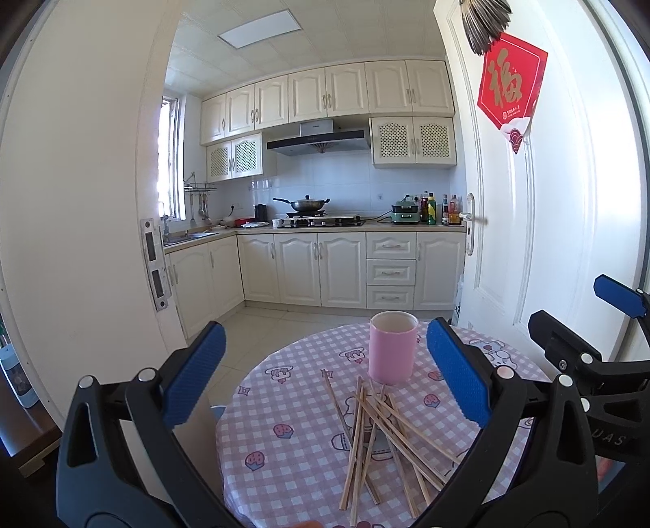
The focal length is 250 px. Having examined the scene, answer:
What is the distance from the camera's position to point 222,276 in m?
2.07

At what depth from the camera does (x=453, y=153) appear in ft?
6.24

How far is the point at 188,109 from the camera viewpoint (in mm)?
2127

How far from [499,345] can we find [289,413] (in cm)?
44.3

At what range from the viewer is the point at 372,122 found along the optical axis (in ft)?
6.63

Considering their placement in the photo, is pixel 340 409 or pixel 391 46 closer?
pixel 340 409

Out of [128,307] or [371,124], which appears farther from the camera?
[371,124]

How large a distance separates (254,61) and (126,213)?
2.24 m

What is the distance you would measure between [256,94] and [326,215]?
1.47 meters

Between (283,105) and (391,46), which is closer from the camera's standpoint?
(391,46)

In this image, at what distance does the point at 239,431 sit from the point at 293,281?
198.0cm

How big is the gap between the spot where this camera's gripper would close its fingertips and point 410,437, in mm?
280

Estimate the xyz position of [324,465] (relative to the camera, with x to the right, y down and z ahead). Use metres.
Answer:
(-0.003, 0.267, 0.226)

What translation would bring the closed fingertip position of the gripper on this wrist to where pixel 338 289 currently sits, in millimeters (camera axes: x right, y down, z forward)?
(97, 305, 2026)

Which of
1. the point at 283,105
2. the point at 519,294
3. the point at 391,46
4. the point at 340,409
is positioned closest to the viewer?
the point at 340,409

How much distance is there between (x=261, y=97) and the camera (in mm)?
2121

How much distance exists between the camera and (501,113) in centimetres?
54.5

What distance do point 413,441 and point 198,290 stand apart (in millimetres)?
1886

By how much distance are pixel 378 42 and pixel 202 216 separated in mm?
2477

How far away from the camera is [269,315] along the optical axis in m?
2.24

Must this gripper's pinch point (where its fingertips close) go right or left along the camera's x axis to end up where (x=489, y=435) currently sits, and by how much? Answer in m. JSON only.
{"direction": "right", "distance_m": 0.042}

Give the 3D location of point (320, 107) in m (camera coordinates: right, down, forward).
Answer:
(-0.057, -1.287, 2.011)

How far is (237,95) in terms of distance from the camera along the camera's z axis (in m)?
2.18

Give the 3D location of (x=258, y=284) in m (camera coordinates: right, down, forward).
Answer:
(-0.662, 0.333, 2.356)

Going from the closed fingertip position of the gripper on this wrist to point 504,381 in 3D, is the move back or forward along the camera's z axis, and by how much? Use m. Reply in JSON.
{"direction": "back", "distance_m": 0.072}

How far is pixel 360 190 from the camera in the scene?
2.46 meters

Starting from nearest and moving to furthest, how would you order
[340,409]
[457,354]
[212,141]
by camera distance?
[457,354] → [340,409] → [212,141]
